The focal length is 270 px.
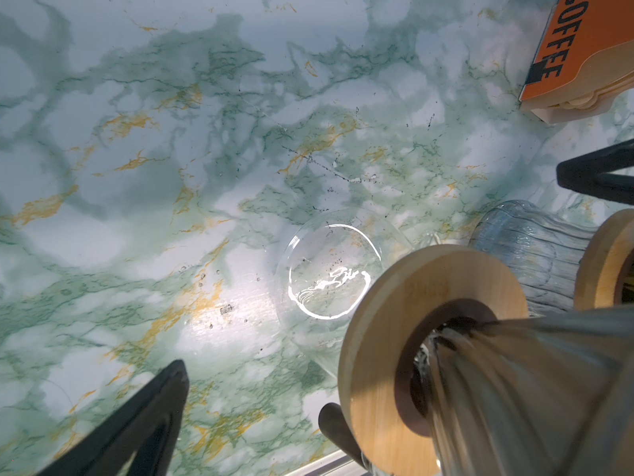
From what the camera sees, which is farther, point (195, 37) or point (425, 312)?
point (195, 37)

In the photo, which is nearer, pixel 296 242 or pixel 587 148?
pixel 296 242

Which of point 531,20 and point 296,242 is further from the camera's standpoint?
point 531,20

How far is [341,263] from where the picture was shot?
23.4 centimetres

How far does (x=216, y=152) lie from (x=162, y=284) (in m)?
0.10

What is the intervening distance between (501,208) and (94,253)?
0.34m

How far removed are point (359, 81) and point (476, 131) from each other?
132 mm

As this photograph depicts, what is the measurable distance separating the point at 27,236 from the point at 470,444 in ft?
0.79

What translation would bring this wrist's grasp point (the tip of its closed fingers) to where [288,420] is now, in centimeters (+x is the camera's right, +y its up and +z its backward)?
(-2.4, -10.5, -14.8)

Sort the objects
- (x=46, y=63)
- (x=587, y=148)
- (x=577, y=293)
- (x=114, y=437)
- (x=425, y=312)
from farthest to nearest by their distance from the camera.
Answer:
(x=587, y=148) → (x=577, y=293) → (x=46, y=63) → (x=425, y=312) → (x=114, y=437)

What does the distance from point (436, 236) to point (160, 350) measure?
252 millimetres

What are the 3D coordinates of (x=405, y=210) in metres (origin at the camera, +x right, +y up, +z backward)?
(0.082, 0.025, -0.245)

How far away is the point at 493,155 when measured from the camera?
268mm

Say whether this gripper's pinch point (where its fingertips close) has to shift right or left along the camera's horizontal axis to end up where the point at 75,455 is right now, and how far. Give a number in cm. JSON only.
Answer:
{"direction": "left", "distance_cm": 5.0}

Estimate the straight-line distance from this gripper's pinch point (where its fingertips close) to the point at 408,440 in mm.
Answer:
59

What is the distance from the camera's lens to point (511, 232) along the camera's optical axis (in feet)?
0.79

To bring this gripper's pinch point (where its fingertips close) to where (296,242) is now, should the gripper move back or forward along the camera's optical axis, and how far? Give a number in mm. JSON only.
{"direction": "forward", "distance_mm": 119}

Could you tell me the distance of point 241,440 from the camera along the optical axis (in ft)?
0.77

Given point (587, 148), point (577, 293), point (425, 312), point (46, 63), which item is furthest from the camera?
point (587, 148)

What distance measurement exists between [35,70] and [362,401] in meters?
0.23

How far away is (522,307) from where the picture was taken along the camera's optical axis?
13.2 cm

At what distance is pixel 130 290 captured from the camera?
0.600 feet

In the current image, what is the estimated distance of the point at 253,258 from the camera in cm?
20.7

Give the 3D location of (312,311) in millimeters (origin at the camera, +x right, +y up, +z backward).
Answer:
(-3, -58, -233)

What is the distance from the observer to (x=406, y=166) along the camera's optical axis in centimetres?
23.7

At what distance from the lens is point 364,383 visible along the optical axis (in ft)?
0.35

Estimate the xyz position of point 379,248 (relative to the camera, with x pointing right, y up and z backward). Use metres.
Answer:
(0.058, -0.007, -0.243)
